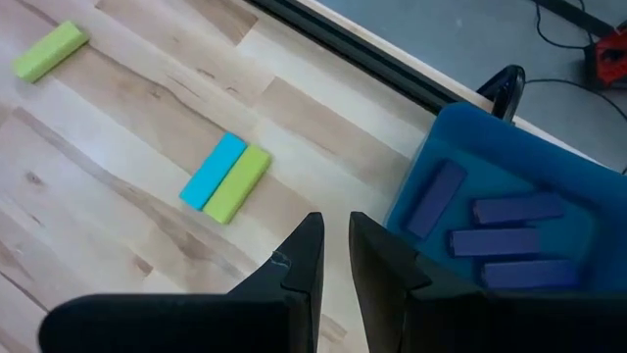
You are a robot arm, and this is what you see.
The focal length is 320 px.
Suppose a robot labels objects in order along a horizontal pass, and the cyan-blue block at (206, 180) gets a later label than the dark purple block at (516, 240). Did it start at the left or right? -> Right
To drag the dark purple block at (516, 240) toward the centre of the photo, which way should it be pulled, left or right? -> Left
